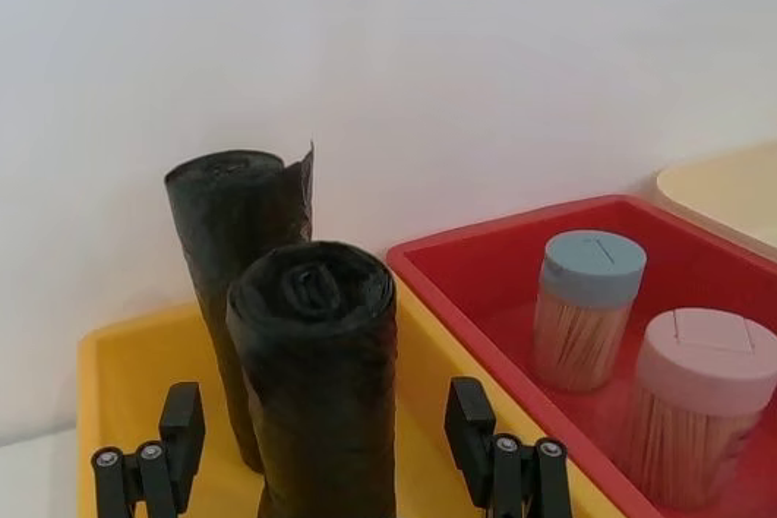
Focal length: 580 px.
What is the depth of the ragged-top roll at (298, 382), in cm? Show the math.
Actual size: about 4.2 cm
Edges: (248, 385), (393, 377)
Size in the image = sqrt((393 - 248)^2 + (385 - 377)^2) = 145 px
Distance from the camera = focal length * actual size / size in the image = 580 * 4.2 / 145 = 16.8 cm
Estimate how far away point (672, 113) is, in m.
0.401
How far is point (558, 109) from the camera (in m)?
0.369
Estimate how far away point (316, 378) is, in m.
0.154
